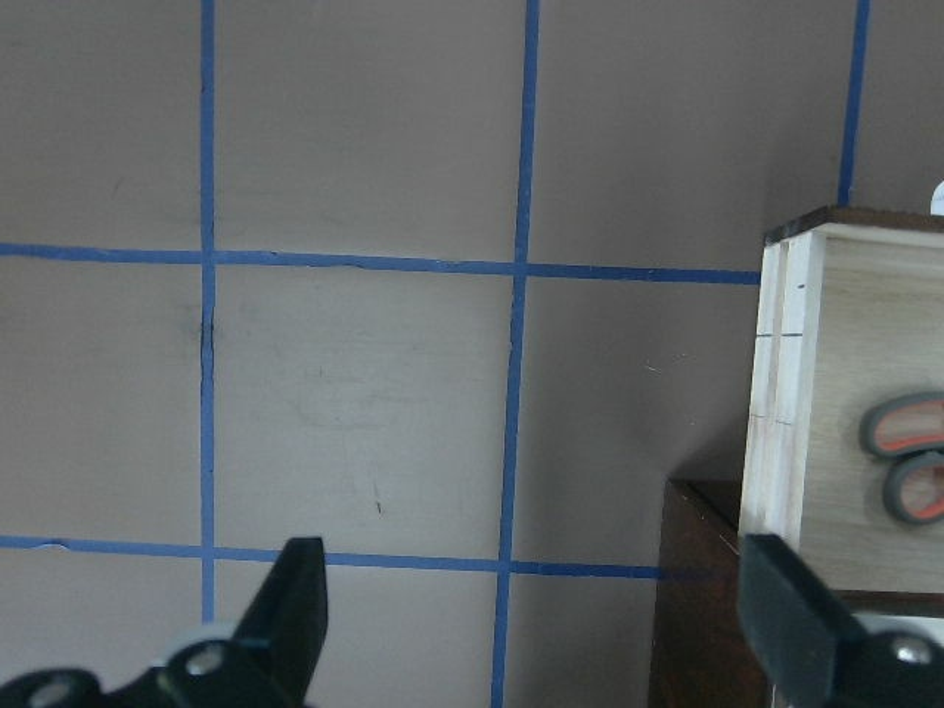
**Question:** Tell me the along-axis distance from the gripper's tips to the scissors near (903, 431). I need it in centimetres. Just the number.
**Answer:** 25.2

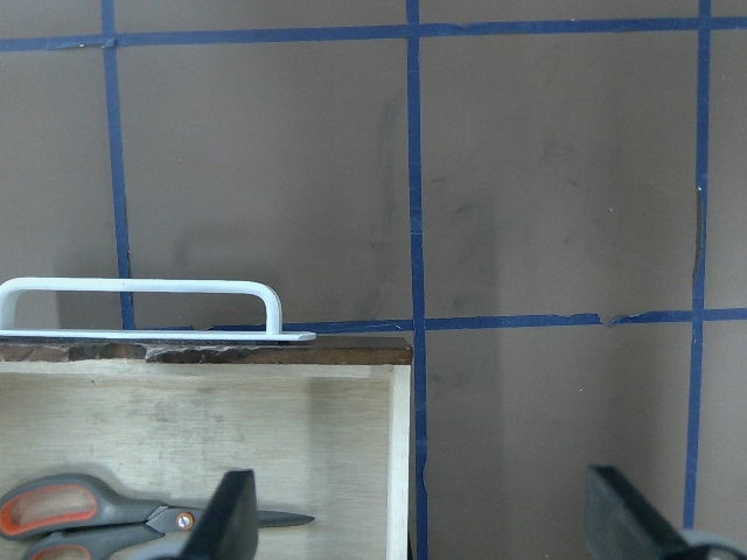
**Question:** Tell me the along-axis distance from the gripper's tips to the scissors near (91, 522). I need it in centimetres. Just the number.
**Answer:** 17.5

